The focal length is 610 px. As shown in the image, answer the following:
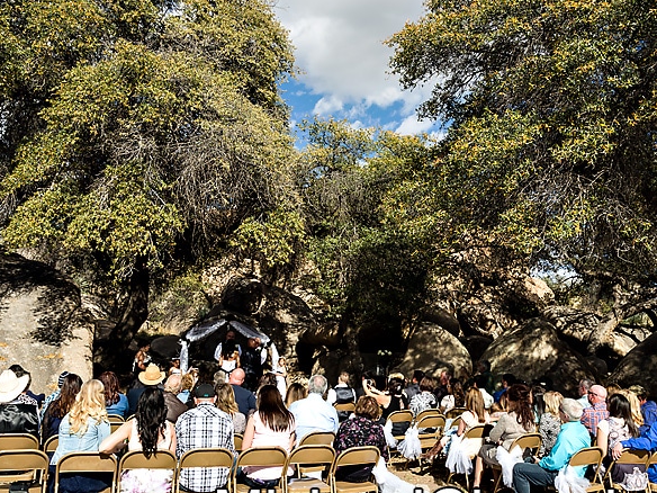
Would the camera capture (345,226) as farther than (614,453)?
Yes

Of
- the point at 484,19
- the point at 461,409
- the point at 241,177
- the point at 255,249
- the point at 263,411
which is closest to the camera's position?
the point at 263,411

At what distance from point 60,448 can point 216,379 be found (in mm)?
3008

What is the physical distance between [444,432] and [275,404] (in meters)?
2.97

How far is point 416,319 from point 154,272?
8724mm

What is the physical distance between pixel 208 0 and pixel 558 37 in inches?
456

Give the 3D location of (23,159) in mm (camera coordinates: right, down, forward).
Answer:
(-6788, -1943, 13513)

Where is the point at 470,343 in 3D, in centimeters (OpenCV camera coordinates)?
(494, 336, 2124)

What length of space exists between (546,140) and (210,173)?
738 centimetres

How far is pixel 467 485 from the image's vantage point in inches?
303

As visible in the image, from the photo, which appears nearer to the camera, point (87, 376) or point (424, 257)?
point (87, 376)

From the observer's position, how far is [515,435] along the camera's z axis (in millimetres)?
6710

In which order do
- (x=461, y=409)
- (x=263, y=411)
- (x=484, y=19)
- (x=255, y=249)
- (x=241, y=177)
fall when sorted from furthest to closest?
(x=255, y=249)
(x=241, y=177)
(x=484, y=19)
(x=461, y=409)
(x=263, y=411)

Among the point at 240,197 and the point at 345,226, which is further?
the point at 345,226

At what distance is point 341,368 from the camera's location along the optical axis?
19035 millimetres

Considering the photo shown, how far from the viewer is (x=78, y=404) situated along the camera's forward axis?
585 centimetres

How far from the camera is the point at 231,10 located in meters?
18.3

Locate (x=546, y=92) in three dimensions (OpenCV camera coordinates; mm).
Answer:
(3774, -2664, 10460)

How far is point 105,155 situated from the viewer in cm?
1413

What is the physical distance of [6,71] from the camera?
13.6m

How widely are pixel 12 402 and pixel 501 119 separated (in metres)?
8.51

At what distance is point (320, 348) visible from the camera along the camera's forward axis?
20887mm

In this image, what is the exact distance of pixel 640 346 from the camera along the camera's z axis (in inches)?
579
